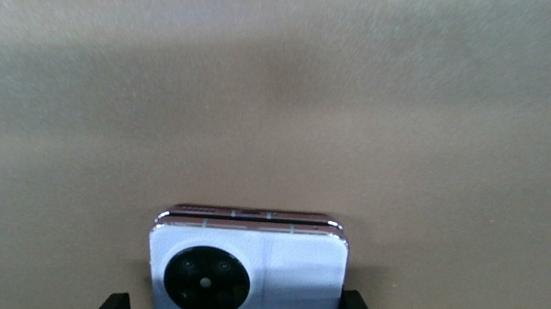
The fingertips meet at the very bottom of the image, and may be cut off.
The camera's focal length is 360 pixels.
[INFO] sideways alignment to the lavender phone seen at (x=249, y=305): Right: 0.7 centimetres.
